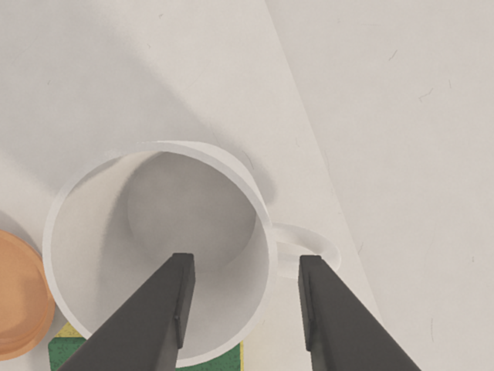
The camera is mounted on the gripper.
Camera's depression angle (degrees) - 79 deg
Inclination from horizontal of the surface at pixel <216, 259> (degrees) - 0 deg
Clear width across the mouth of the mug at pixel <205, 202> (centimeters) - 9 centimetres
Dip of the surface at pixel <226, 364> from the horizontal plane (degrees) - 0 deg
